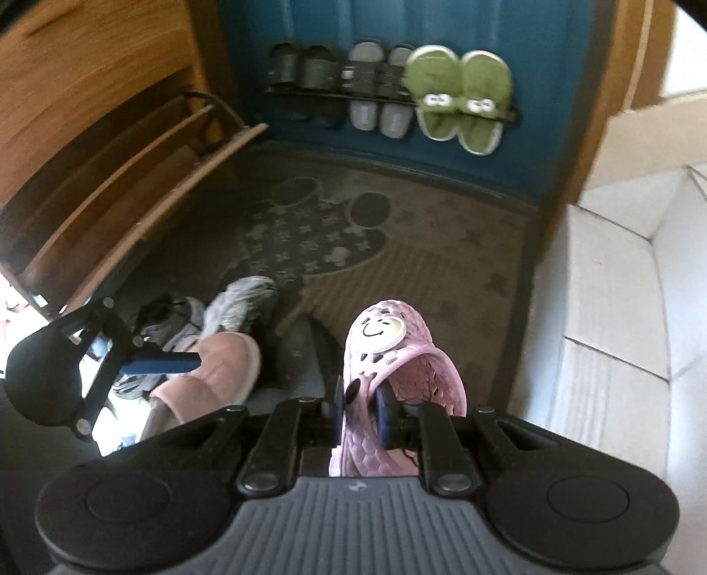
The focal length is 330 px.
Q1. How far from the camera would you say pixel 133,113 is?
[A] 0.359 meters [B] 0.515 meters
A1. B

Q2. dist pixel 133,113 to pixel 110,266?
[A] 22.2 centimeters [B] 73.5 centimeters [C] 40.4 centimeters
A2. C

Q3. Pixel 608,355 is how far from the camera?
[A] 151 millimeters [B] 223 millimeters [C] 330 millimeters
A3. C

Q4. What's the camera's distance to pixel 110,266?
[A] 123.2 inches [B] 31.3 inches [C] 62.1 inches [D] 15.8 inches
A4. D

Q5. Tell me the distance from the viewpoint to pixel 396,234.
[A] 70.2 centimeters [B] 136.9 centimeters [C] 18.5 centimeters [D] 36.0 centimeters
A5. A

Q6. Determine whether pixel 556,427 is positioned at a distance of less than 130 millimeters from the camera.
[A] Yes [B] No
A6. B

